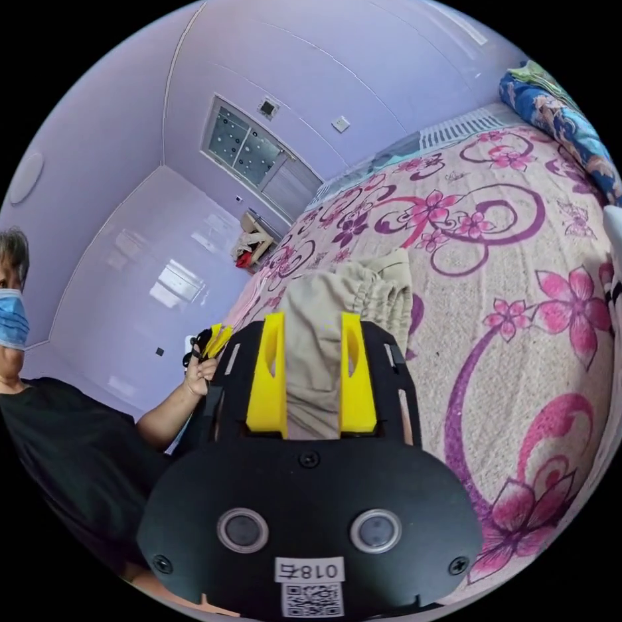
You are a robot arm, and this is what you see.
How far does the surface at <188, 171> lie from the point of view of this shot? About 68.7in
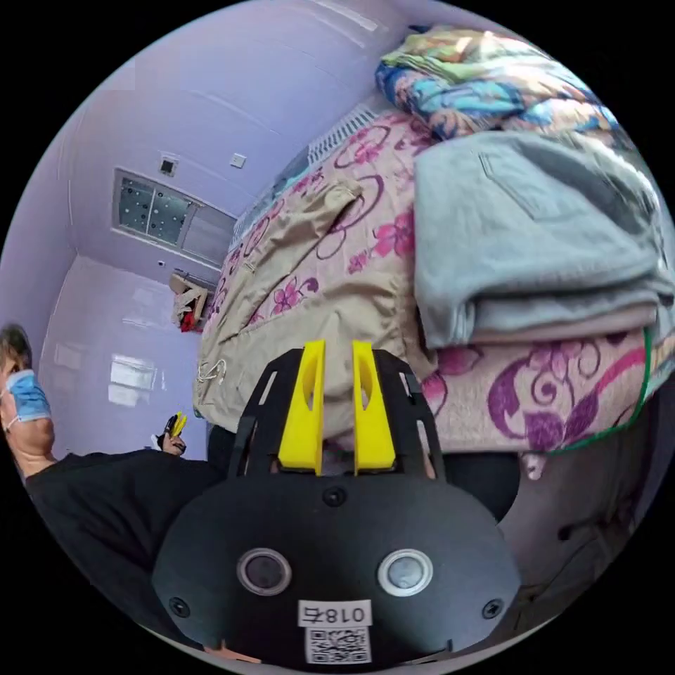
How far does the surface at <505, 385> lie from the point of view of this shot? About 6.1in
